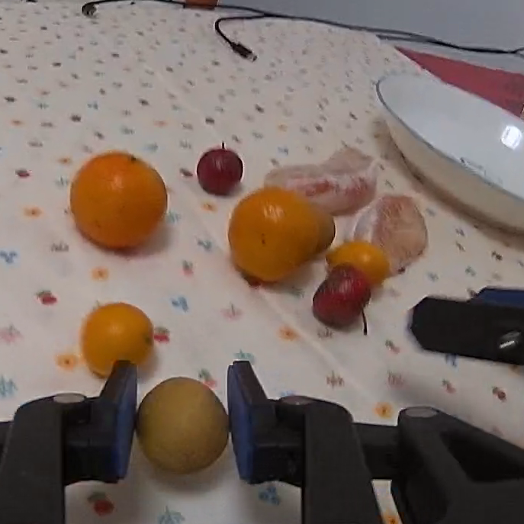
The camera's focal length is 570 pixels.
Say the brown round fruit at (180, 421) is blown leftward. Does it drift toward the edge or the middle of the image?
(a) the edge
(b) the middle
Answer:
(a)
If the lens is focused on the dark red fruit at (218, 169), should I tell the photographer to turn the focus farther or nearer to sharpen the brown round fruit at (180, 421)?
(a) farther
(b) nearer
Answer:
(b)
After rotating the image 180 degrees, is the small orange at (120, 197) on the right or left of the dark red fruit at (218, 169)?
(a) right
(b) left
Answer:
(a)
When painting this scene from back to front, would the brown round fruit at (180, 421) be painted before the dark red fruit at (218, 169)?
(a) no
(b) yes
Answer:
(a)
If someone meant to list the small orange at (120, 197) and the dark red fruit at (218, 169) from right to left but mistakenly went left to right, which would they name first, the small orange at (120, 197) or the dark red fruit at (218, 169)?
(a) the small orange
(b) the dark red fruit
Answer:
(a)
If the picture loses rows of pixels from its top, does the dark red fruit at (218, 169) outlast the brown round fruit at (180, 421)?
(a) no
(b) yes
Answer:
(a)
